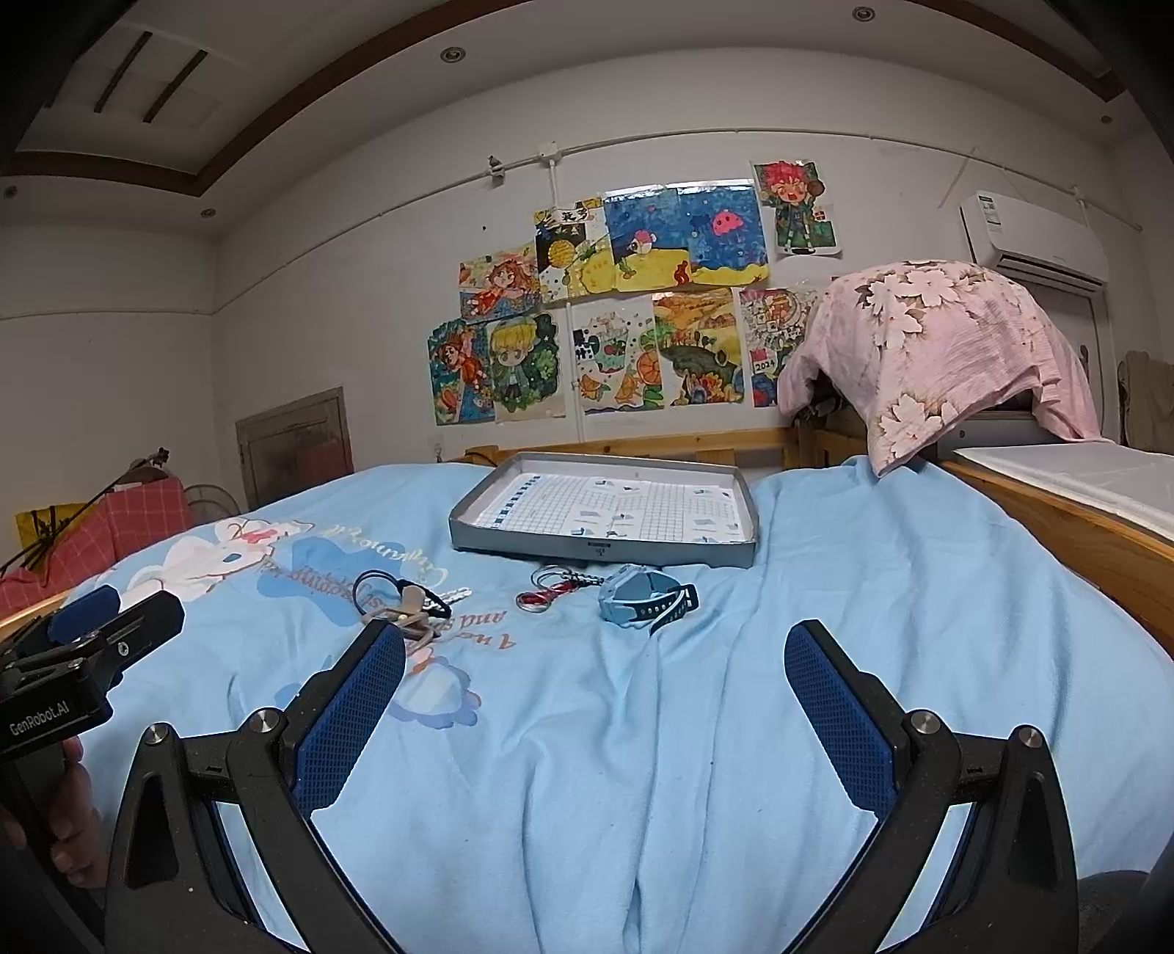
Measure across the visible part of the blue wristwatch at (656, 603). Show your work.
Real size ≈ 7.6 cm
Endpoints: (601, 589), (689, 612)
Apparent size = √((689 − 601)² + (612 − 589)²) = 91 px
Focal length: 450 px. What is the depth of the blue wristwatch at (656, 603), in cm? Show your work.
Distance from the camera = focal length × real size / apparent size = 450 × 7.6 / 91 = 37.6 cm
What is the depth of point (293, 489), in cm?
187.2
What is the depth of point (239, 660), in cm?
25.5
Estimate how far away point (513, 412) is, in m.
1.503
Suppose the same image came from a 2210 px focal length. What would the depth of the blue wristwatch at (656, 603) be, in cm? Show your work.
Distance from the camera = focal length × real size / apparent size = 2210 × 7.6 / 91 = 184.6 cm
